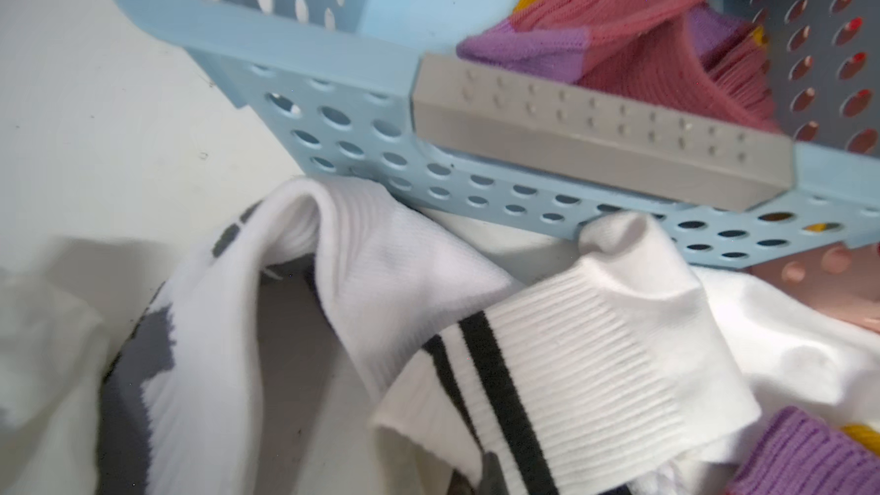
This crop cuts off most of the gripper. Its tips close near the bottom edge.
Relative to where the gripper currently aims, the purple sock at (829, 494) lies 12.8 cm right and 3.0 cm down.
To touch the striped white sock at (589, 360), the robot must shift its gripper 4.1 cm right, 1.2 cm up and 2.9 cm forward.
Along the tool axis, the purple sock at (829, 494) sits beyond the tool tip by 1.1 cm.
